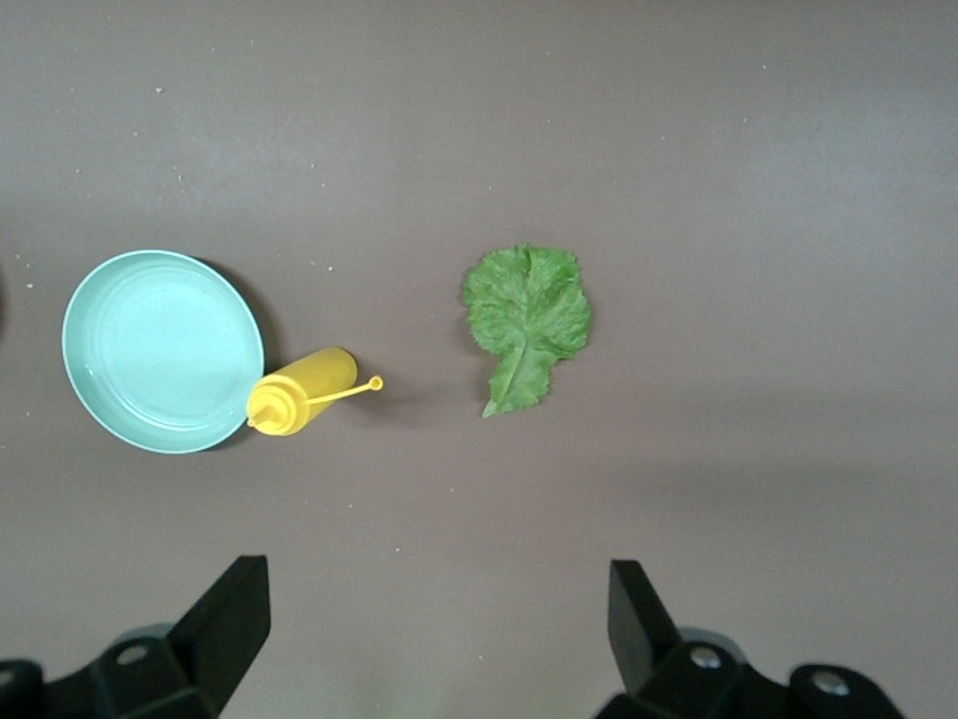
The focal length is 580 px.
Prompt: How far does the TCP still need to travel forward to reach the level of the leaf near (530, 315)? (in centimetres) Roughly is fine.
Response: 38 centimetres

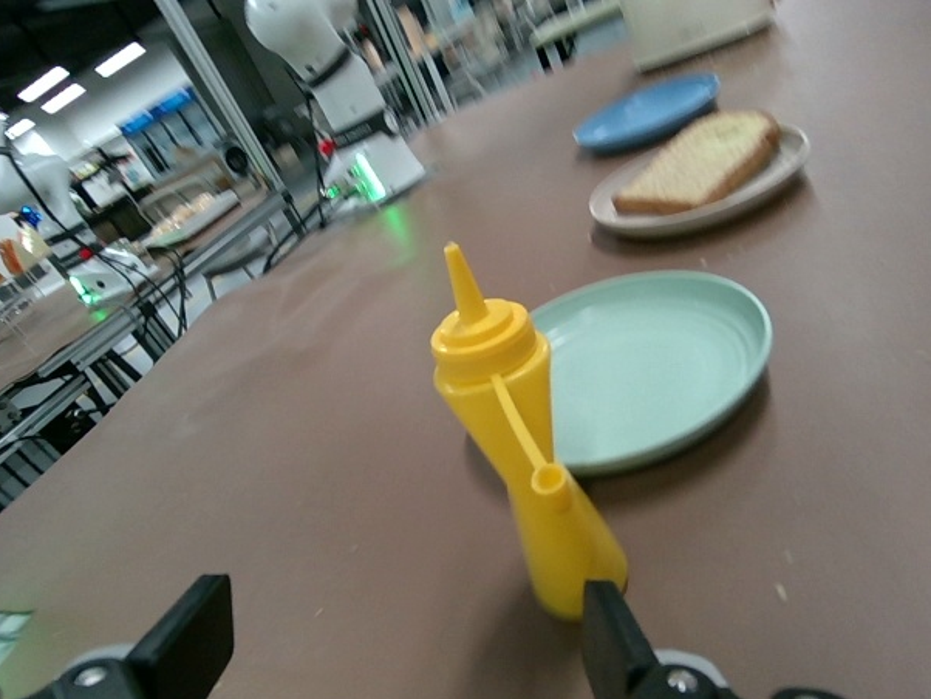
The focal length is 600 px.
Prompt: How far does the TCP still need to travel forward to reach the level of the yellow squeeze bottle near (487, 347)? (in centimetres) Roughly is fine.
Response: 5 centimetres

